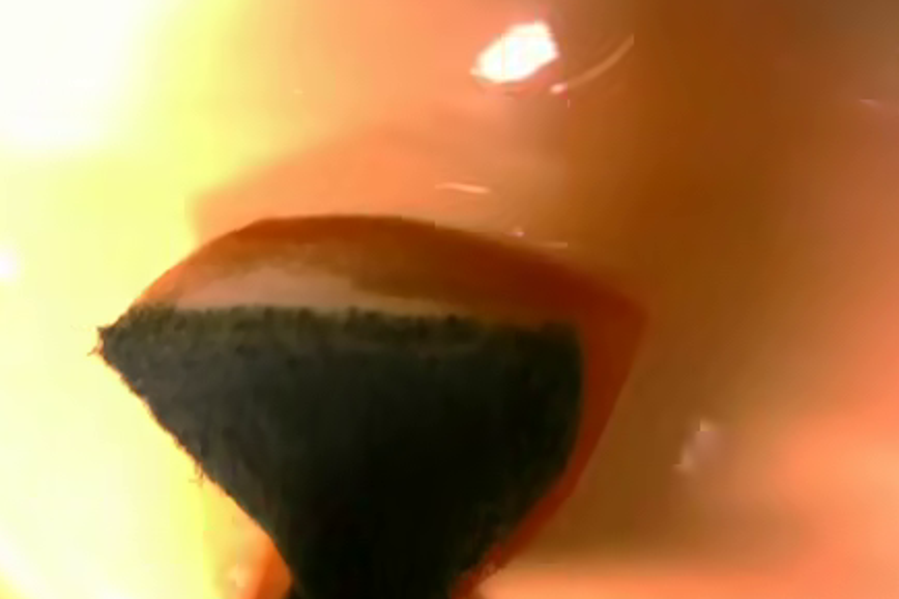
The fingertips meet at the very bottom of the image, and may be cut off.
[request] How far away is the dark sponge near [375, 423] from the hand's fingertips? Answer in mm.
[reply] 29
